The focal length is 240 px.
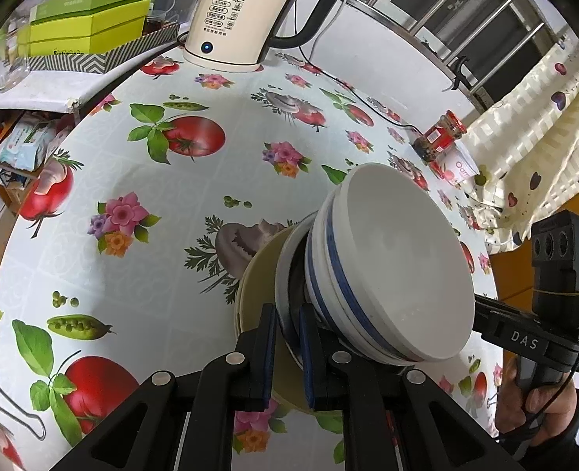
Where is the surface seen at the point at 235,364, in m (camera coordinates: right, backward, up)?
(-0.018, -0.071, -0.043)

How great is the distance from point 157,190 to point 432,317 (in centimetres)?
22.2

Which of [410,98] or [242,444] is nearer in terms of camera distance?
[242,444]

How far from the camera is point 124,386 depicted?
0.348 ft

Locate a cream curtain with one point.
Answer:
[538, 128]

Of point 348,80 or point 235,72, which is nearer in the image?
point 235,72

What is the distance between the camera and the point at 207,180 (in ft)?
0.67

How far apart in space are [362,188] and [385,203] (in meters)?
0.03

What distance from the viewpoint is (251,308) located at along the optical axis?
0.14 metres

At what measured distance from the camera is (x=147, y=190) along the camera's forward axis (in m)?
0.17

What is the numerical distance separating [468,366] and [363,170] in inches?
13.88

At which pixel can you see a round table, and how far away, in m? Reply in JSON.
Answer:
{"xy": [177, 237], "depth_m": 0.171}

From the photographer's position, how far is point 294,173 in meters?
0.26

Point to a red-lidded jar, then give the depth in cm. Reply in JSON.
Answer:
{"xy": [439, 137], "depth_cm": 42.7}

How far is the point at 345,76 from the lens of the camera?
575mm

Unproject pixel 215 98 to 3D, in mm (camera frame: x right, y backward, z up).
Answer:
(-94, -265, 178)

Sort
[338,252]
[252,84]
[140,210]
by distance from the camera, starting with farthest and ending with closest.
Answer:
[252,84] → [140,210] → [338,252]

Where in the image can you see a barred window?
(483, 37)

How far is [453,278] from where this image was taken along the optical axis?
135 millimetres

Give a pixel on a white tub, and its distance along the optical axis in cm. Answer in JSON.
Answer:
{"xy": [460, 167], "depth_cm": 46.5}

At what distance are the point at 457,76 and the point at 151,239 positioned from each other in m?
0.86

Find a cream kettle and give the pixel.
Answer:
(240, 21)

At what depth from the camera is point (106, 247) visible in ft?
0.46
